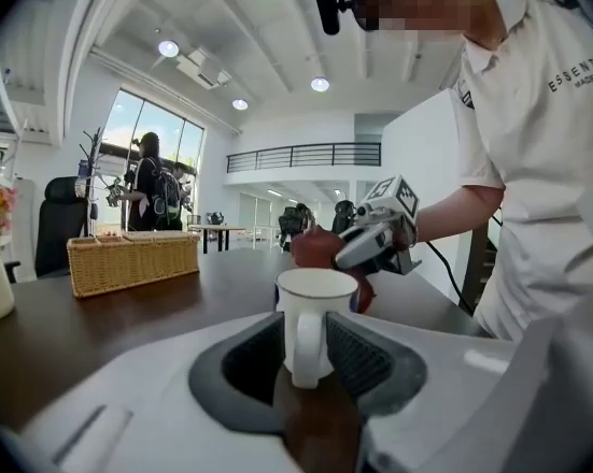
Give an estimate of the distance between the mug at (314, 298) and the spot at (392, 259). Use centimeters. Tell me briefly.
Somewhere around 19.7 cm.
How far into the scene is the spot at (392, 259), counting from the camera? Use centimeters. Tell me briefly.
Looks like 24.4 cm.
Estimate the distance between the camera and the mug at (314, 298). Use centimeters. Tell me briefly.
11.2 cm from the camera.
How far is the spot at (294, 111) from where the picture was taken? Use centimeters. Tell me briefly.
The camera is 511.5 cm from the spot at (294, 111).
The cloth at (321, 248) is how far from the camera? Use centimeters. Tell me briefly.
Roughly 21.7 cm.
